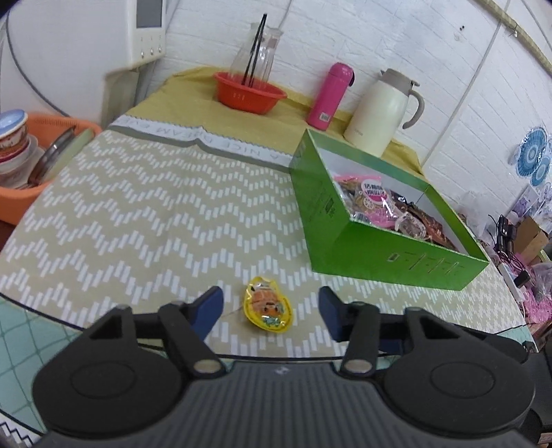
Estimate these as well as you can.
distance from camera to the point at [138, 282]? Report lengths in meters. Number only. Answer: 0.164
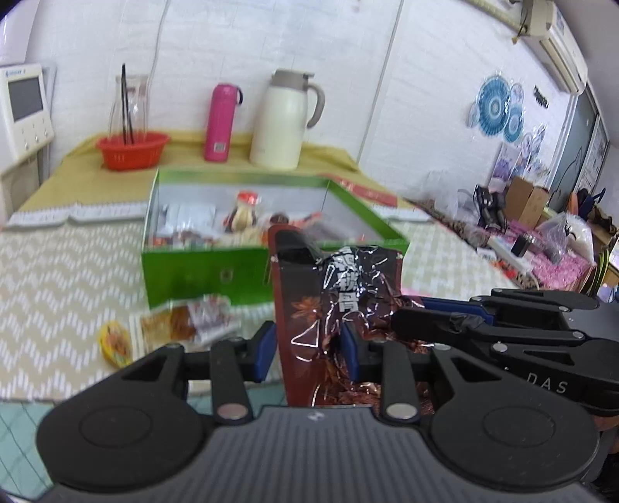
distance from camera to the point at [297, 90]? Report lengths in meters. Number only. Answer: 0.617
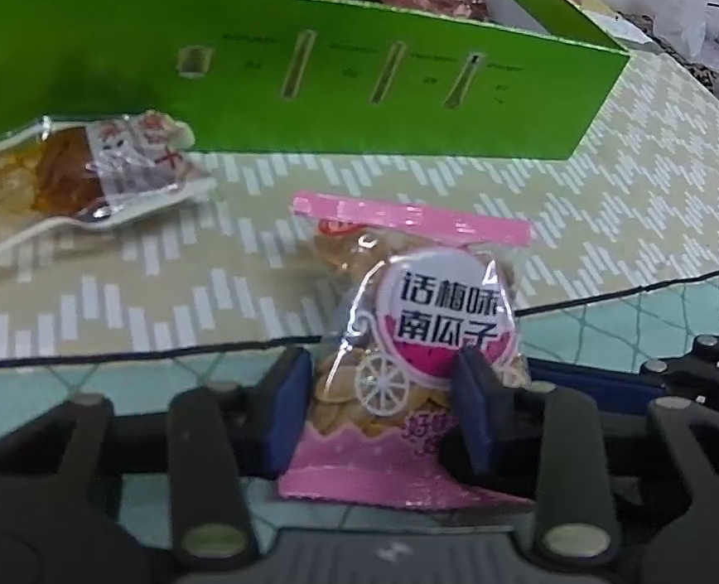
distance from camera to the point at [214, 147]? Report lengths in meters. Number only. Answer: 0.227
